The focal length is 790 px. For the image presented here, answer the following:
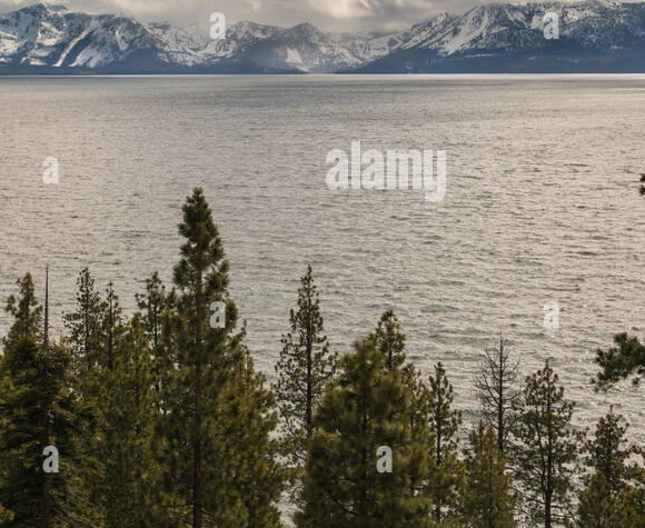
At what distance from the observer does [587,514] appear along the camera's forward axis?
113ft

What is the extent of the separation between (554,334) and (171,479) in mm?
43441

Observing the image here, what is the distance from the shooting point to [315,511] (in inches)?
814

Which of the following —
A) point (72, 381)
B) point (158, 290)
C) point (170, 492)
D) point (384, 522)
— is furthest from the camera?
point (158, 290)

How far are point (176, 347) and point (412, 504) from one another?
801 centimetres

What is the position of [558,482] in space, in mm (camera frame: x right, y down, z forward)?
(12695, 11692, 41865)

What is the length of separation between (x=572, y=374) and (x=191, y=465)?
38.4m

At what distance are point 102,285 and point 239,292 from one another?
519 inches

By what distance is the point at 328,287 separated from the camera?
76544mm

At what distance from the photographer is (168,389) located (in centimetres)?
2473

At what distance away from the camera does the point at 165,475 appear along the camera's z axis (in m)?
25.0

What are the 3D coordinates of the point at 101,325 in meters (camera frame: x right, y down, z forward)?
(-13.09, 3.61, 48.75)

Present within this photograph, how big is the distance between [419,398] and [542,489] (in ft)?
36.2

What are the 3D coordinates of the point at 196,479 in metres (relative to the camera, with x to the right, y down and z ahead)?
(-3.53, 6.13, 23.21)

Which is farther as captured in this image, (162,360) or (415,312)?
(415,312)

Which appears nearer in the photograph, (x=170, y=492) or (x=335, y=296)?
(x=170, y=492)

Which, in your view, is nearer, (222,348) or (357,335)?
(222,348)

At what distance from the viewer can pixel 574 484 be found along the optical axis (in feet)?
157

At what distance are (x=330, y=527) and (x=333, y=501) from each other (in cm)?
71

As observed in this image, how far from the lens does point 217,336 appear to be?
2291cm

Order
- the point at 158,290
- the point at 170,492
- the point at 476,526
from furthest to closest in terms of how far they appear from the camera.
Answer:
the point at 158,290, the point at 476,526, the point at 170,492

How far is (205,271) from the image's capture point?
23733 millimetres

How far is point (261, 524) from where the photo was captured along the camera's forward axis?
2947 cm
